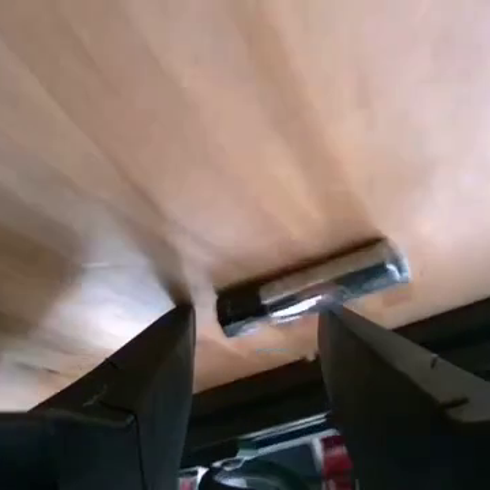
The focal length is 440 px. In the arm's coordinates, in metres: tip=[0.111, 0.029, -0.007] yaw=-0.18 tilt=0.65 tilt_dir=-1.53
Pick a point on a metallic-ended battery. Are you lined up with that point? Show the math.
Metallic-ended battery: at (315, 293)
Going straight down, the gripper lands at: (264, 323)
Offset right in the image ≈ 0.012 m
Offset up in the image ≈ 0.009 m
Image right, in the arm's axes = (cos(yaw), sin(yaw)) = (cos(-0.18), sin(-0.18)) = (0.984, -0.179)
Image up, in the arm's axes = (-sin(yaw), cos(yaw)) = (0.179, 0.984)
Move = offset right × image right + offset up × image up = 0.012 × (0.984, -0.179) + 0.009 × (0.179, 0.984) = (0.013, 0.007) m
Goal = tip + move = (0.111, 0.029) + (0.013, 0.007) = (0.124, 0.036) m
Length of the move = √(0.013² + 0.007²) = 0.015 m
Lined up (within 0.02 m)? 0.015 < 0.02, so yes
